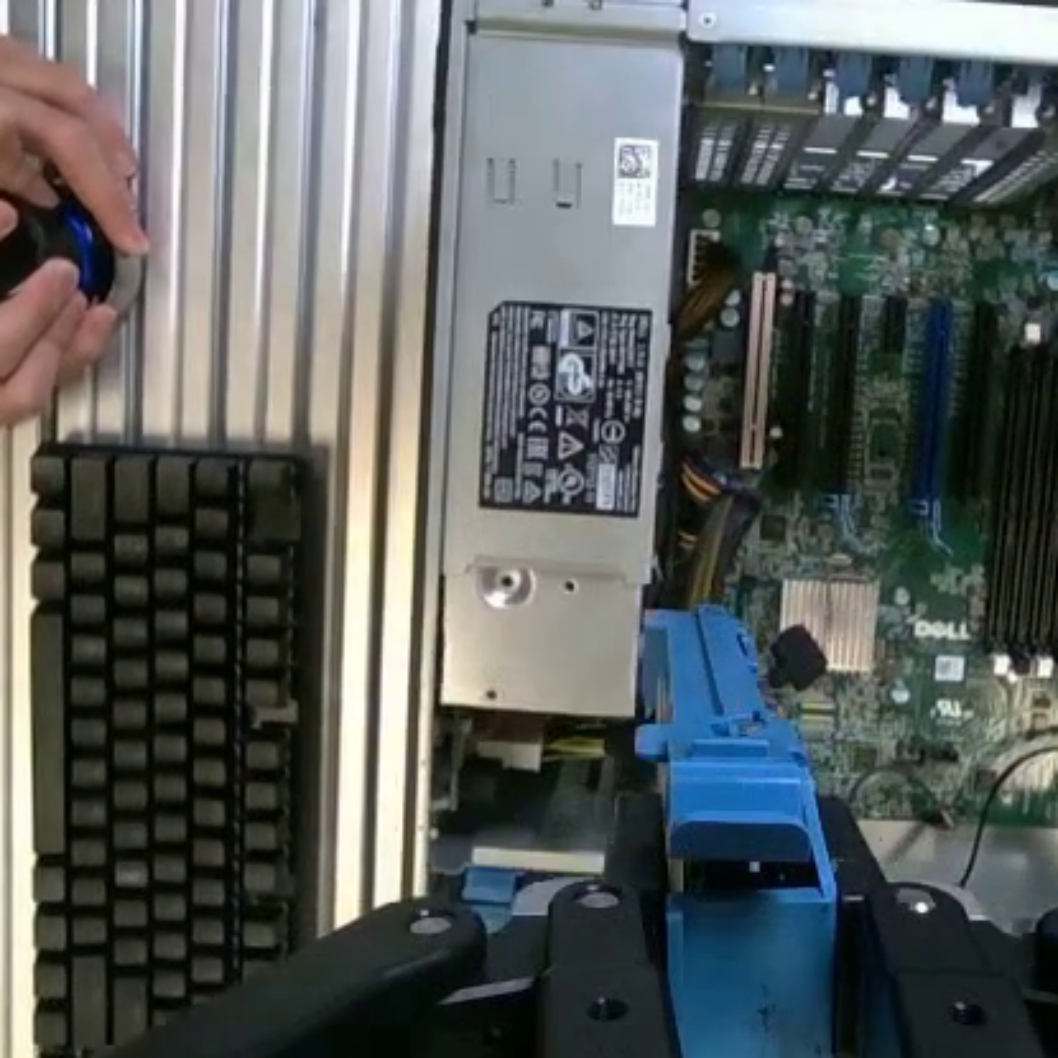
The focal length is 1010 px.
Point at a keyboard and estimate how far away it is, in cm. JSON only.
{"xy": [172, 715], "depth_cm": 45.7}
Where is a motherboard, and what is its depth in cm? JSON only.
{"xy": [1043, 444], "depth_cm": 46.4}
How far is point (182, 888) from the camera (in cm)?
47.2
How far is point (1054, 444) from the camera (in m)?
0.463
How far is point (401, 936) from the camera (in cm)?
9.9
